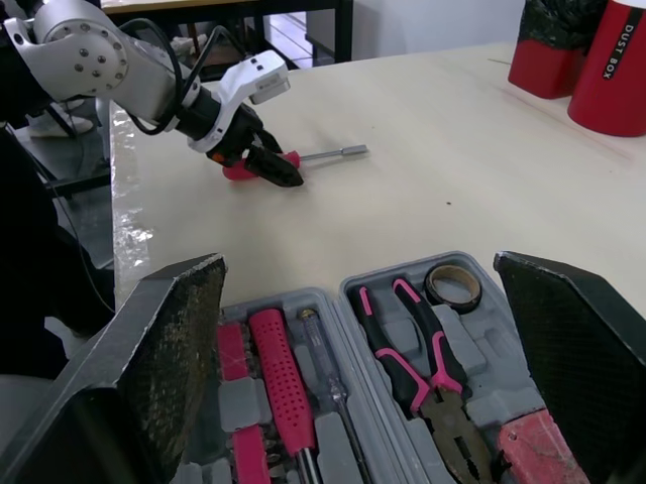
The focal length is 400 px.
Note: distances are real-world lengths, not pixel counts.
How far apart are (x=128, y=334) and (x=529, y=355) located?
0.082 meters

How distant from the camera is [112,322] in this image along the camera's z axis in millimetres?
63

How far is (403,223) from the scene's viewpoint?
382mm

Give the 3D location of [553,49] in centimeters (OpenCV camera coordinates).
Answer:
(33.5, -28.6, 56.2)

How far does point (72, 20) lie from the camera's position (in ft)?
0.872

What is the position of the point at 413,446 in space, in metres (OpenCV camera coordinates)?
(0.049, 0.111, 0.215)

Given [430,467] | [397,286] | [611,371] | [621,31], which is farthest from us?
[621,31]

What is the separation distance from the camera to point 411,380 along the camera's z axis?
0.793 feet

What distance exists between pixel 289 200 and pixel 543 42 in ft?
1.550

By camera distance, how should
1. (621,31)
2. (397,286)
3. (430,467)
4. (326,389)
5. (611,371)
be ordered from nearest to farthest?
(611,371) → (430,467) → (326,389) → (397,286) → (621,31)

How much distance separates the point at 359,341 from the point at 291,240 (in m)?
0.135

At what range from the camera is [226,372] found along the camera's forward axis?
0.248 meters

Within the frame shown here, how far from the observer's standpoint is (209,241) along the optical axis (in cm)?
36.6

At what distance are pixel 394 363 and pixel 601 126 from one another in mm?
485

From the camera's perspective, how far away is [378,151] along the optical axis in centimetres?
48.6

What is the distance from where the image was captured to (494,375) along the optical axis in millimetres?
254

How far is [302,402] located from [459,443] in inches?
3.65

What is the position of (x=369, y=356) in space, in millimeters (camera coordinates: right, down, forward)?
(29, 72, 253)

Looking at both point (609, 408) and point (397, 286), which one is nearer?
point (609, 408)

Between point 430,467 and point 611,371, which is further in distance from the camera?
point 430,467

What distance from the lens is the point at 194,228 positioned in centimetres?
38.0

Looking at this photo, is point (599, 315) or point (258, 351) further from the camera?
point (258, 351)

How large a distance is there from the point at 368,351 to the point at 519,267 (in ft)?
0.580
